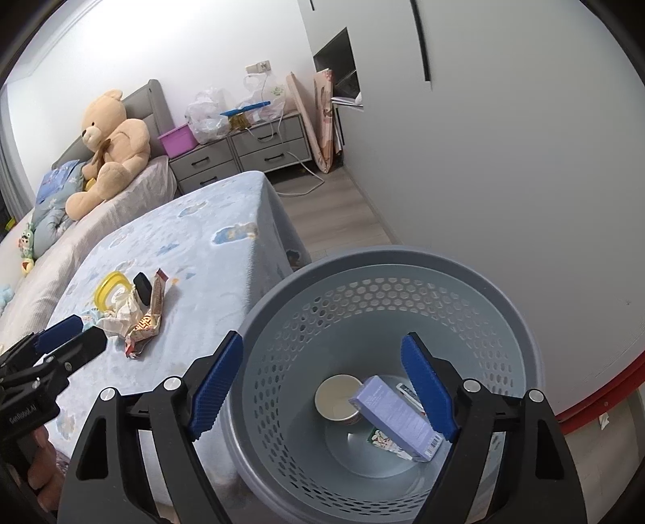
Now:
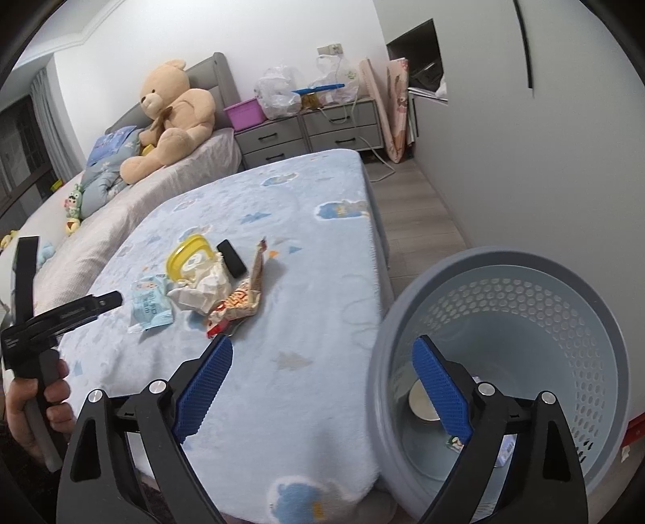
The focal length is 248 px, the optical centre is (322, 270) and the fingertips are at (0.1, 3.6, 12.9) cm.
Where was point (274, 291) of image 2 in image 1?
[172, 313]
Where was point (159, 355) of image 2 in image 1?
[97, 376]
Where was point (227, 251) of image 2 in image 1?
[140, 283]
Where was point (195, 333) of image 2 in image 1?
[120, 354]
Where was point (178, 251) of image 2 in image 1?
[101, 287]
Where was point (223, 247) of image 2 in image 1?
[138, 279]
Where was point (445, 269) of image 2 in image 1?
[301, 276]
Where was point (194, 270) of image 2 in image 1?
[115, 302]
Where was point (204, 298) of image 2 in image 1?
[121, 324]
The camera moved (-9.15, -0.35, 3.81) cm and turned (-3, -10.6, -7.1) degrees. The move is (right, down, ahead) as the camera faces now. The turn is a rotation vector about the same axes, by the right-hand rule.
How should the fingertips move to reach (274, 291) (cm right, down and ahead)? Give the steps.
In image 1: (172, 313)
Lens distortion: too large to triangulate
Depth ≈ 26.8 cm
Right of the camera = (x - centre x) × depth / focal length = (274 - 322) × 26.8 / 248 = -5.2 cm
Down from the camera = (y - centre y) × depth / focal length = (291 - 270) × 26.8 / 248 = 2.3 cm
From the fingertips = (right, down, depth) - fingertips = (-5.2, 2.3, 26.8) - (0.1, 3.6, 12.9) = (-5.3, -1.3, 13.9) cm
Is that point where the fingertips would close? no
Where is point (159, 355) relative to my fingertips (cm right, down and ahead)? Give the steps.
In image 1: (97, 376)
Lens distortion: too large to triangulate
Depth ≈ 23.6 cm
Right of the camera ≈ -19.4 cm
Down from the camera ≈ 10.2 cm
From the fingertips = (right, down, depth) - fingertips = (-19.4, 10.2, 23.6) - (0.1, 3.6, 12.9) = (-19.5, 6.6, 10.7) cm
Is that point where the fingertips would close? no
